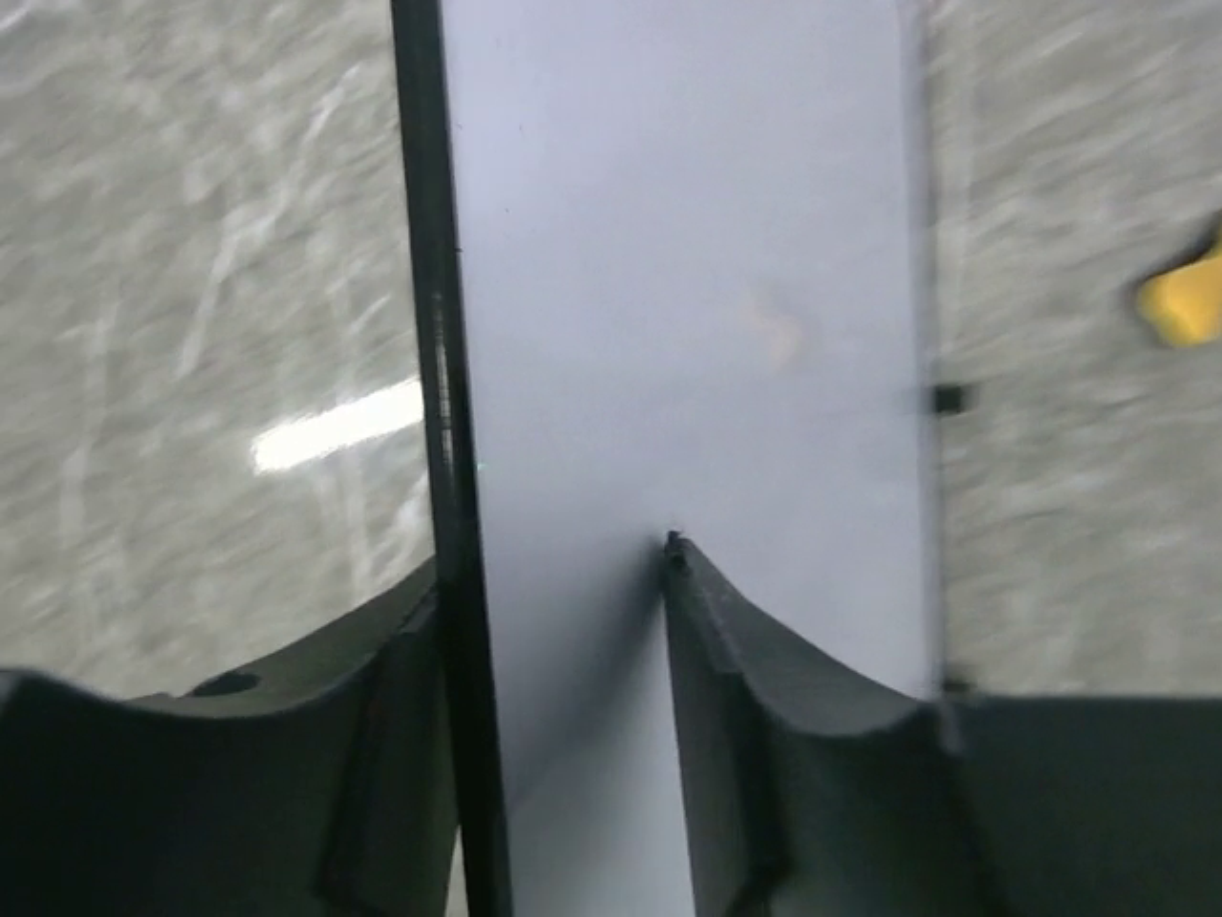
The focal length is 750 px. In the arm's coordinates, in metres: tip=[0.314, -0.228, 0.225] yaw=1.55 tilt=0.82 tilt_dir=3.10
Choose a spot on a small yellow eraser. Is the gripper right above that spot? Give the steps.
Small yellow eraser: at (1177, 300)
Spot straight below the gripper: (589, 473)
Gap right in the image: about 0.271 m
Gap up in the image: about 0.084 m
Image right, in the arm's axes = (cos(yaw), sin(yaw)) = (cos(1.55), sin(1.55)) = (0.021, 1.000)
Image up, in the arm's axes = (-sin(yaw), cos(yaw)) = (-1.000, 0.021)
Move = gap right * image right + gap up * image up = 0.271 * (0.021, 1.000) + 0.084 * (-1.000, 0.021) = (-0.078, 0.273) m
Goal = tip + move = (0.314, -0.228) + (-0.078, 0.273) = (0.236, 0.045) m
Distance to move = sqrt((-0.078)^2 + 0.273^2) = 0.284 m
Lined up (within 0.02 m)? 0.284 >= 0.02, so no
